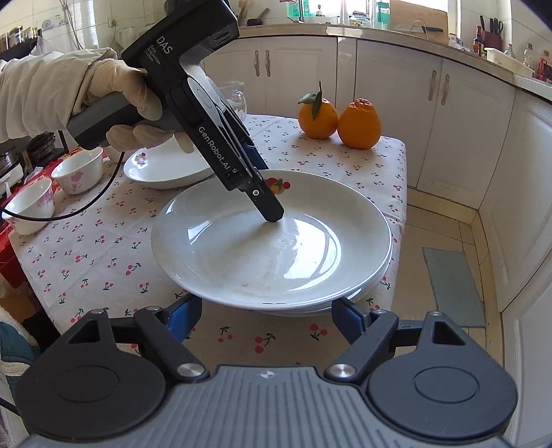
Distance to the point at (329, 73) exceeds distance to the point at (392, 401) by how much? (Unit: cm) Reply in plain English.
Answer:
The distance from the camera to the point at (329, 73) exceeds that to the point at (392, 401) by 91.9 cm.
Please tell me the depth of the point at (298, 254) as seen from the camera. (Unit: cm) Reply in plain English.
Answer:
The distance between the lens and the point at (298, 254) is 17.2 cm.
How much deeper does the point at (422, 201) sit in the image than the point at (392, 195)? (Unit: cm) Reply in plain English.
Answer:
The camera's distance to the point at (422, 201) is greater than its distance to the point at (392, 195) by 81.6 cm.
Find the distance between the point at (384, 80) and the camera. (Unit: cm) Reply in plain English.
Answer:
The picture puts the point at (384, 80) at a depth of 87.2 cm.
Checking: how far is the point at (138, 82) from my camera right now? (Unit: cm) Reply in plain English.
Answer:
Relative to the camera, the point at (138, 82) sits at a depth of 15.5 cm.
